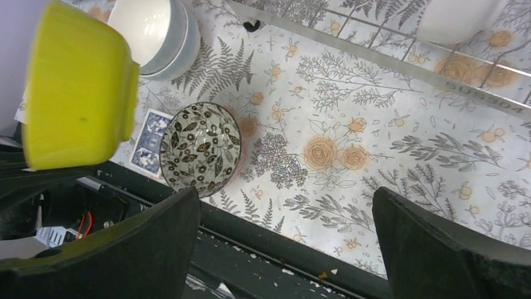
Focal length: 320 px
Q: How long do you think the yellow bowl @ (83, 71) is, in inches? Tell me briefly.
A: Somewhere around 3.6 in.
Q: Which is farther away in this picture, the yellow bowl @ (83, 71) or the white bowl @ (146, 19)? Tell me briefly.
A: the white bowl
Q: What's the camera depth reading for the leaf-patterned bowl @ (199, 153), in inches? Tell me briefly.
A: Roughly 17.1 in from the viewpoint.
